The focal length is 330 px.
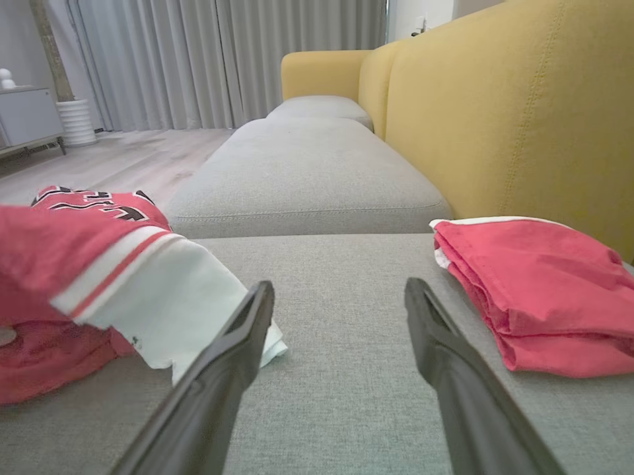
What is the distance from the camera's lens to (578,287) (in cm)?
21.3

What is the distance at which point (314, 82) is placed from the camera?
2608mm

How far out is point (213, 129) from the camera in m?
3.515

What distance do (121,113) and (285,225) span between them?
12.350 feet

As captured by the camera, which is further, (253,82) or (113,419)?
(253,82)

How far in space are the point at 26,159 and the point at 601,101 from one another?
3.327m

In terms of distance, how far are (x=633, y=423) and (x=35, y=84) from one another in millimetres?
3815

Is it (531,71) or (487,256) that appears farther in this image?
(531,71)

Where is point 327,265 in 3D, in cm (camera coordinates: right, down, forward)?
(1.0, 2.7, 31.5)

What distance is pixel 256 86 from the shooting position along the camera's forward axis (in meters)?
3.399

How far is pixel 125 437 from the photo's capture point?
164mm

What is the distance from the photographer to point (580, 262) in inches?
9.33

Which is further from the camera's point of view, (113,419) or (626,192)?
(626,192)

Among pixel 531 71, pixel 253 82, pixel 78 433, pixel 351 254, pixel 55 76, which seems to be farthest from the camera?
pixel 253 82

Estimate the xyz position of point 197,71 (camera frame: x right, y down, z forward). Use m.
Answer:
(-1.166, -1.618, 3.357)

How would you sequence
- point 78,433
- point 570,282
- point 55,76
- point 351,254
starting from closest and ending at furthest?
1. point 78,433
2. point 570,282
3. point 351,254
4. point 55,76

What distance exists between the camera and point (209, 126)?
3.570 metres

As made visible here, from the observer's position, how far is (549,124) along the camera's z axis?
1.491ft

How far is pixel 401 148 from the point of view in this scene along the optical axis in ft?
3.801

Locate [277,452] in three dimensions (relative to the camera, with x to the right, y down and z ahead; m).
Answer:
(-0.020, 0.107, 0.154)

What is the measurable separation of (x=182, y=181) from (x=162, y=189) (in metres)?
0.140

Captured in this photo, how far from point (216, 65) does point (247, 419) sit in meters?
3.742

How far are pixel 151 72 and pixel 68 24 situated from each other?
30.42 inches
